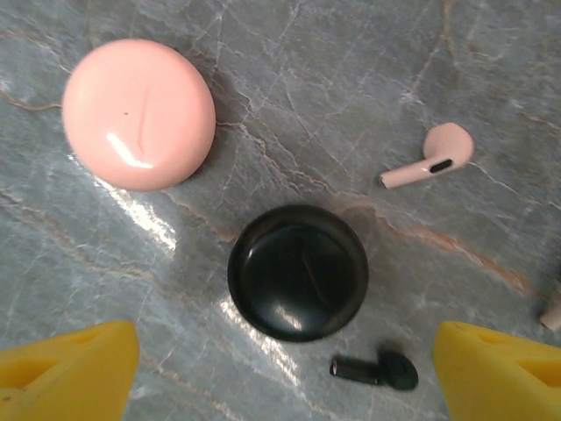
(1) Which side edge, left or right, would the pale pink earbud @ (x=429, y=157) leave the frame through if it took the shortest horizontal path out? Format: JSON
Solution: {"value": "right"}
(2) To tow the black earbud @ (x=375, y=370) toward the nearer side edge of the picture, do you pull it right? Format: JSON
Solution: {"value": "yes"}
